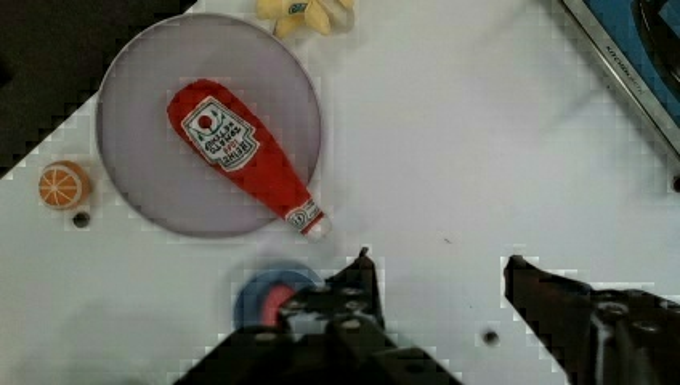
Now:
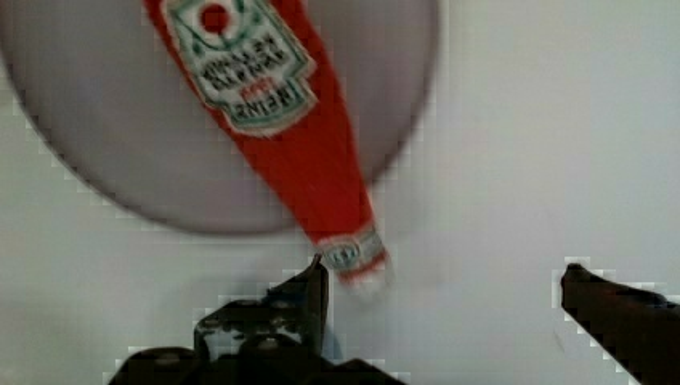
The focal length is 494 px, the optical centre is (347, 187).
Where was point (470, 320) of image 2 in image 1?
[482, 233]
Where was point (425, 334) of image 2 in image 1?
[463, 245]
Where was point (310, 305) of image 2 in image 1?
on the gripper
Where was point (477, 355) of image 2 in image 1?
[488, 247]
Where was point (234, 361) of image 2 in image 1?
on the gripper
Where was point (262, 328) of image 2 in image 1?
on the gripper
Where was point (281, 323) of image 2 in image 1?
on the gripper
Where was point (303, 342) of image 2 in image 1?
on the gripper
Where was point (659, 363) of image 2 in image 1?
on the gripper
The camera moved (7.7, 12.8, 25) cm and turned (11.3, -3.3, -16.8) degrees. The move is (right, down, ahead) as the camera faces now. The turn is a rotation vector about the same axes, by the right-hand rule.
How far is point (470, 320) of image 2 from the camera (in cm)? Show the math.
Match in image 1: (482, 233)
Lens distortion: small
Corrected for the turn = (482, 233) rotated by (-11.3, 3.3, 16.8) degrees = (485, 379)
Shift in y = 379 − 320 = 59 px
Pixels from centre = 379 − 187 = 192 px
Depth = (focal length × move down − pixels from centre × move ahead) ÷ shift = (494 × 12.8 − 192 × 25) ÷ 59 = (6323.2 − 4800) ÷ 59 = 1523.2 ÷ 59 = 25.8 cm
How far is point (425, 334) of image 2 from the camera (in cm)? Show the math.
Match in image 1: (463, 245)
Lens distortion: small
Corrected for the turn = (463, 245) rotated by (-11.3, 3.3, 16.8) degrees = (462, 386)
Shift in y = 386 − 334 = 52 px
Pixels from centre = 386 − 187 = 199 px
Depth = (focal length × move down − pixels from centre × move ahead) ÷ shift = (494 × 12.8 − 199 × 25) ÷ 52 = (6323.2 − 4975) ÷ 52 = 1348.2 ÷ 52 = 25.9 cm
